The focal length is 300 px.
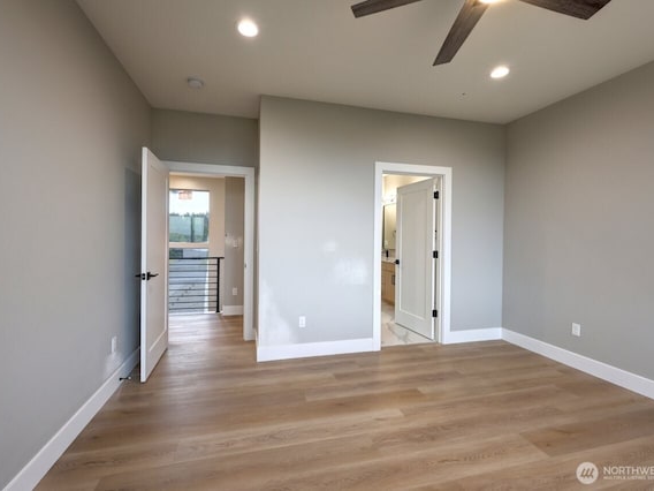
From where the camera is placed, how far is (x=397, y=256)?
4.65 m

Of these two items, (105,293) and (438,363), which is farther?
(438,363)

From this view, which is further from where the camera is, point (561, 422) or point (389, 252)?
point (389, 252)

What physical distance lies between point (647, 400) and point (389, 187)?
4572mm

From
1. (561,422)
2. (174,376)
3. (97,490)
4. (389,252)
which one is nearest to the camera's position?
(97,490)

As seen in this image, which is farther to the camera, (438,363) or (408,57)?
(438,363)

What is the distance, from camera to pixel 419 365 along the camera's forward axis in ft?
10.1

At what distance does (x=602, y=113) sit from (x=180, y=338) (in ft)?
16.6

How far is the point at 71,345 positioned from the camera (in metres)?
1.81

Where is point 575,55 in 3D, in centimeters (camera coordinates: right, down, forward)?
(197, -151, 247)

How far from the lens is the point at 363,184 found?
11.1ft

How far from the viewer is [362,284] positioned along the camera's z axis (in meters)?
3.41

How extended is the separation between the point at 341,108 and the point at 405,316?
2.94 m

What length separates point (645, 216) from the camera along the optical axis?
2587mm

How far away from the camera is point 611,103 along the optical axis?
281cm

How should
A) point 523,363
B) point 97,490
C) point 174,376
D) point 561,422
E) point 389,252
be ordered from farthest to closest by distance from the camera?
point 389,252
point 523,363
point 174,376
point 561,422
point 97,490

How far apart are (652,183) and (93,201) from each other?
433 centimetres

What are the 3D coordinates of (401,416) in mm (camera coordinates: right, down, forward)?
(528, 1225, 2185)

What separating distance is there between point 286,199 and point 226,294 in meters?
2.60

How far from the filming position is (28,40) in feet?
4.72

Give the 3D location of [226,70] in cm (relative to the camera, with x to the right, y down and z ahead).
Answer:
(-89, -153, 262)

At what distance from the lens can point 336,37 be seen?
2.22m

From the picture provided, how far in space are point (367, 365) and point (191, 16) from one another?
3.22 meters
